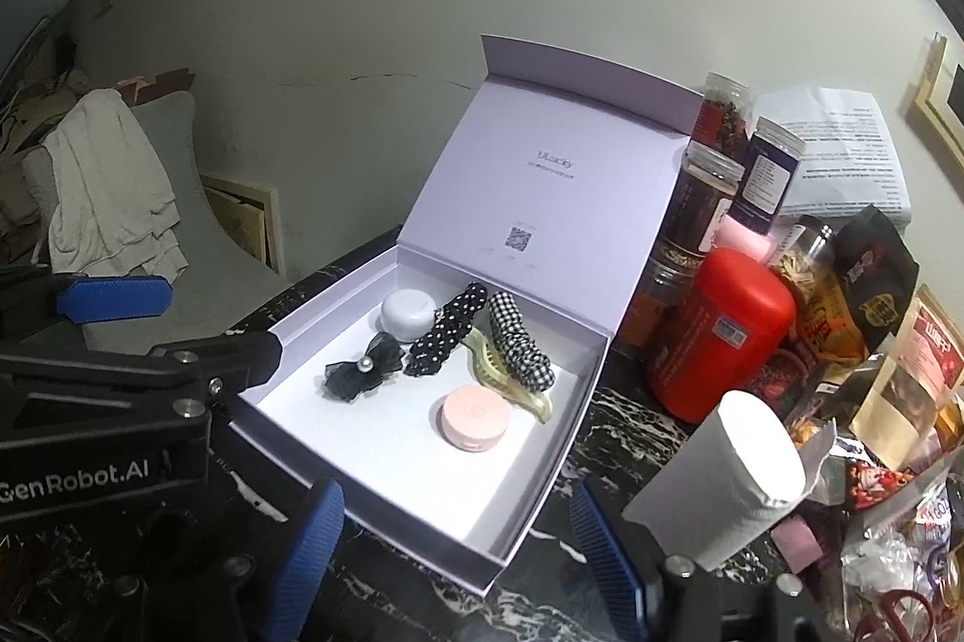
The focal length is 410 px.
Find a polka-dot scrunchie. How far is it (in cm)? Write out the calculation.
Position in the image: (432, 349)
Endpoints: (411, 375), (482, 285)
Apparent span = sqrt((482 - 411)^2 + (375 - 285)^2) = 115 px
Actual span: about 10.0 cm
Depth = focal length * actual span / apparent span = 410 * 10.0 / 115 = 35.7 cm
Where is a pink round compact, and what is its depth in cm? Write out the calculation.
Position in the image: (476, 415)
Endpoints: (442, 403), (504, 433)
Apparent span = sqrt((504 - 442)^2 + (433 - 403)^2) = 69 px
Actual span: about 4.9 cm
Depth = focal length * actual span / apparent span = 410 * 4.9 / 69 = 29.1 cm
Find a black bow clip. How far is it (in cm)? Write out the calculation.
Position in the image: (347, 379)
Endpoints: (327, 392), (399, 346)
Apparent span = sqrt((399 - 327)^2 + (392 - 346)^2) = 85 px
Actual span: about 6.5 cm
Depth = focal length * actual span / apparent span = 410 * 6.5 / 85 = 31.4 cm
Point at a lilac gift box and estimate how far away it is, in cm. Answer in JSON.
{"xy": [543, 199], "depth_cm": 33.9}
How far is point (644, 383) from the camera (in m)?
0.382
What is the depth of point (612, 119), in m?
0.318
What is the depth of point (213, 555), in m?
0.212
